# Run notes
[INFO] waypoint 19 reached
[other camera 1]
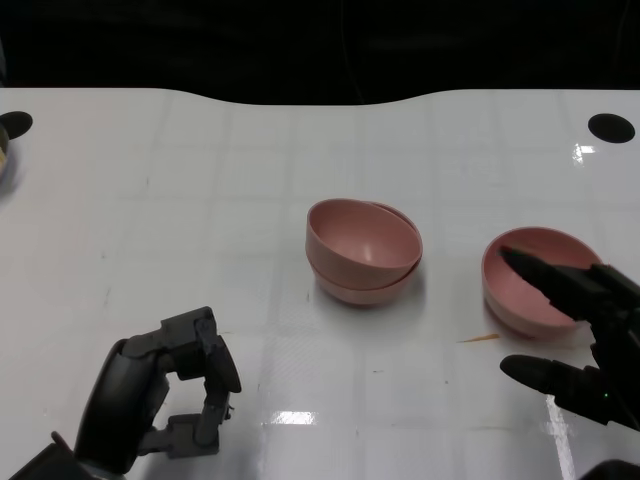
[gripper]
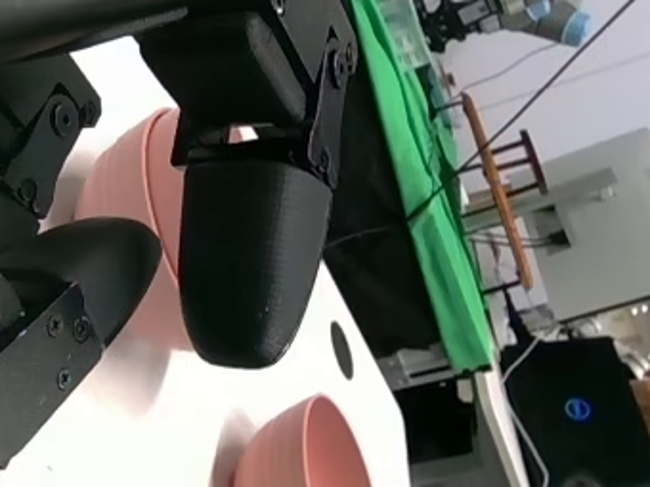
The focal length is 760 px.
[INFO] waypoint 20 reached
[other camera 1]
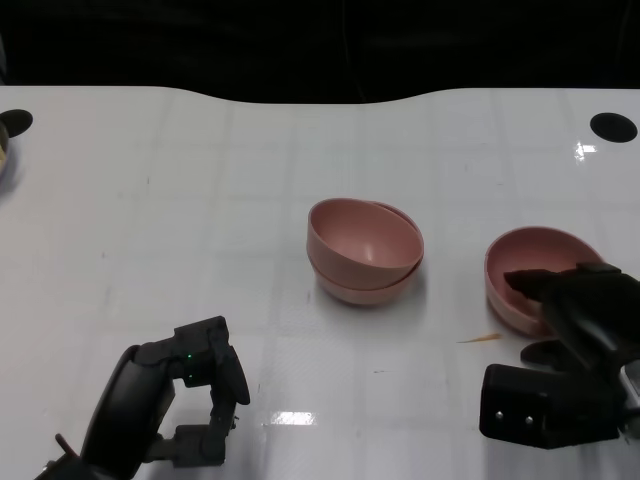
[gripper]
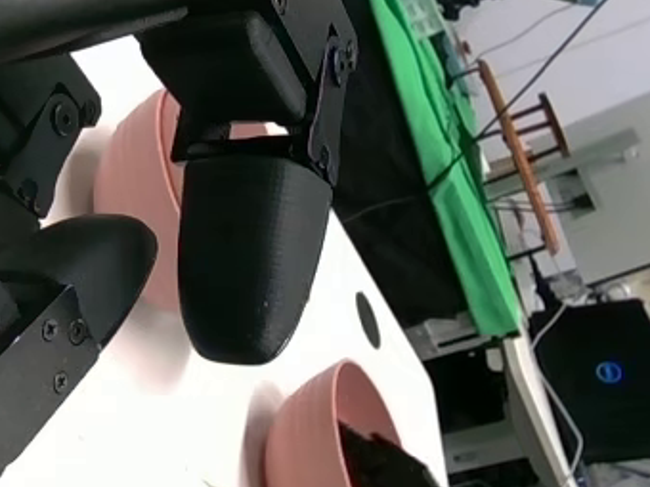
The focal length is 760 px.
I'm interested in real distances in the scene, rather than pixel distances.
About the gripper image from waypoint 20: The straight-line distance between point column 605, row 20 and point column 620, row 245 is 1.0 m.
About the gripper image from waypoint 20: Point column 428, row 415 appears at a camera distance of 0.9 m.
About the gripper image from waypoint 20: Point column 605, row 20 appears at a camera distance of 2.4 m.
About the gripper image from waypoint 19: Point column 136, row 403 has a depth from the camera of 0.4 m.
